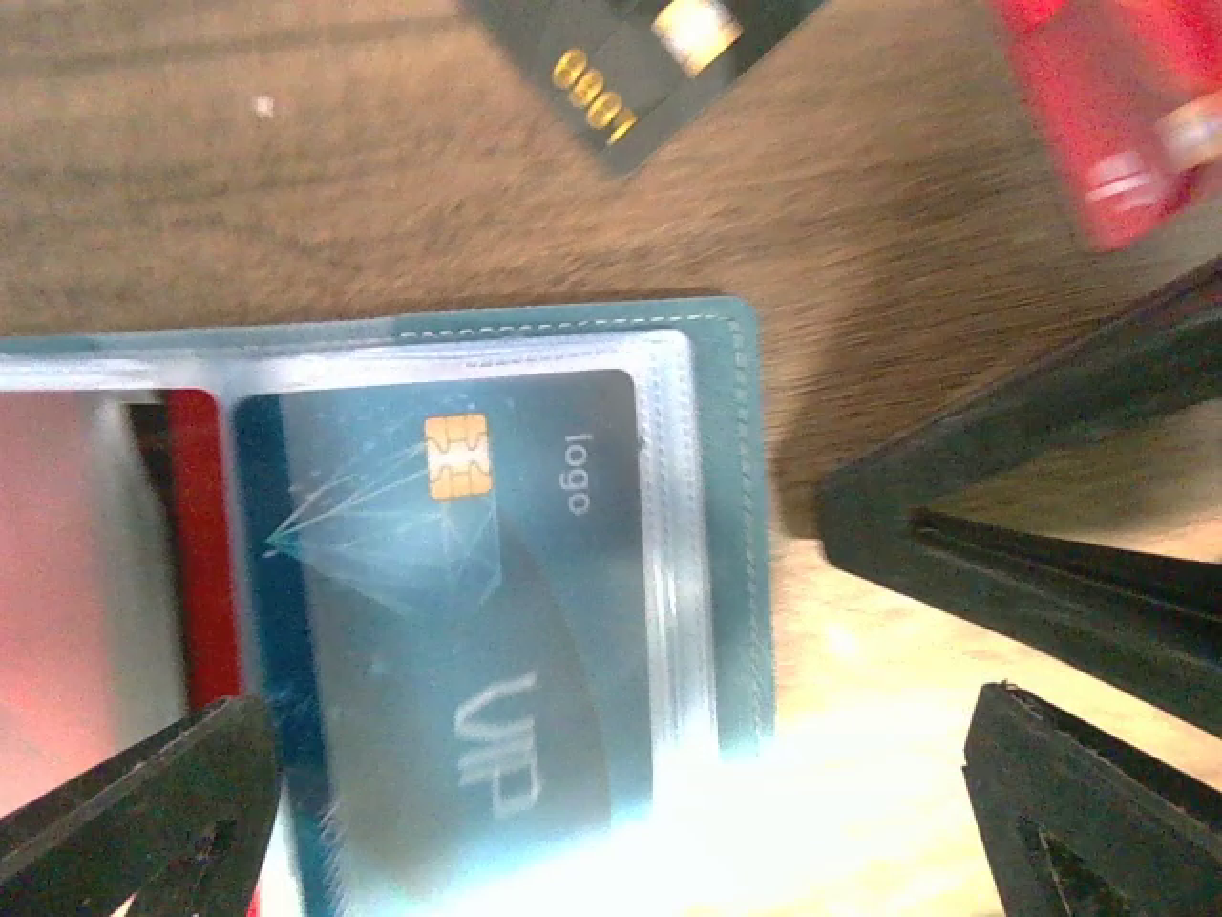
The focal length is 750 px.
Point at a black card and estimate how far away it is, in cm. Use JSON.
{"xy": [625, 67], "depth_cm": 12.0}
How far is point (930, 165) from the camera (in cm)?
13.0
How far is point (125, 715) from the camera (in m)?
0.118
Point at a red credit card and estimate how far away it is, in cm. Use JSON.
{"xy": [1117, 75], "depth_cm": 13.2}
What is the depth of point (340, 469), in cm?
12.0
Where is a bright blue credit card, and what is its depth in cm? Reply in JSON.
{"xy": [447, 574], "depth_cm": 12.4}
